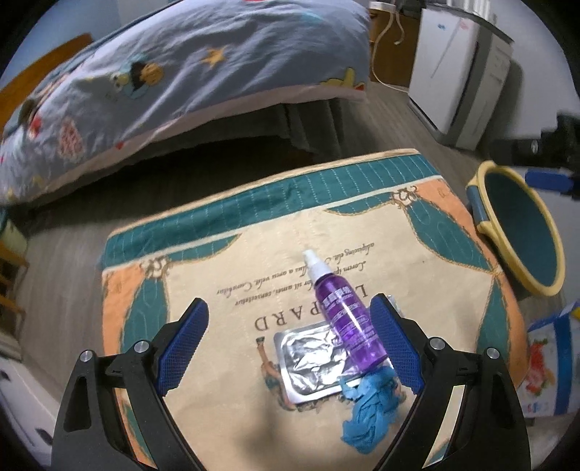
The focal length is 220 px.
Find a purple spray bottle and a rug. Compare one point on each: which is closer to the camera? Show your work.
Purple spray bottle: pixel (343, 308), depth ≈ 17.0 cm
Rug: pixel (383, 218), depth ≈ 24.6 cm
Comparison: 17.0 < 24.6
Closer: purple spray bottle
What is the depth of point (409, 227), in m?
0.238
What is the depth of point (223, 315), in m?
0.202
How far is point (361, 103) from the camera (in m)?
0.851
